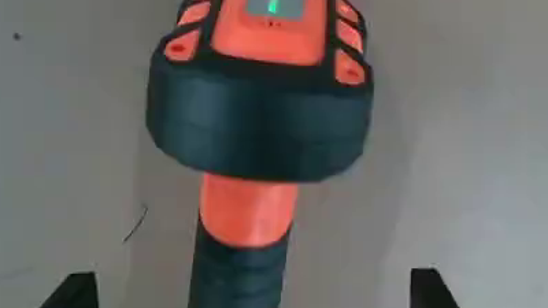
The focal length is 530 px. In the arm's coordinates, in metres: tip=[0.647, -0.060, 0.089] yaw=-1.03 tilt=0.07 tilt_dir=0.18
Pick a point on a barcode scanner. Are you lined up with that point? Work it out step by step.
Barcode scanner: at (259, 73)
Going straight down, the gripper lands at: (259, 264)
Offset right in the image ≈ 0.002 m
Offset up in the image ≈ 0.060 m
Image right, in the arm's axes = (cos(yaw), sin(yaw)) = (cos(-1.03), sin(-1.03)) = (0.515, -0.857)
Image up, in the arm's axes = (-sin(yaw), cos(yaw)) = (0.857, 0.515)
Move = offset right * image right + offset up * image up = 0.002 * (0.515, -0.857) + 0.060 * (0.857, 0.515) = (0.052, 0.029) m
Goal = tip + move = (0.647, -0.060) + (0.052, 0.029) = (0.699, -0.031) m
Length of the move = sqrt(0.052^2 + 0.029^2) = 0.060 m
Lined up (within 0.02 m)? 0.060 >= 0.02, so no
